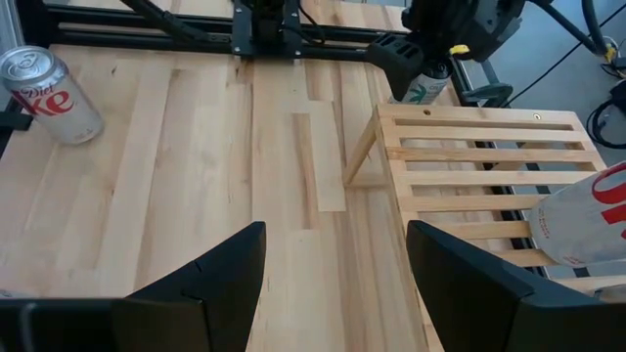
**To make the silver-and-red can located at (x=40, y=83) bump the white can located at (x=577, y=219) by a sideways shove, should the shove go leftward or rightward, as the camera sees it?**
rightward

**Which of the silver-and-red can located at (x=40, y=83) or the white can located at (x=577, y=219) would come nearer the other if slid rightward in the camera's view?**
the silver-and-red can

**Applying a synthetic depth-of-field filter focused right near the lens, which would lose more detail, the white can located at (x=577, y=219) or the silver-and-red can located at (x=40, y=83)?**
the silver-and-red can

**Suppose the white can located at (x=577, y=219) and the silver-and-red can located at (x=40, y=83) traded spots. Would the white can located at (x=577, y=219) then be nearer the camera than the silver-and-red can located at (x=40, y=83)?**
no

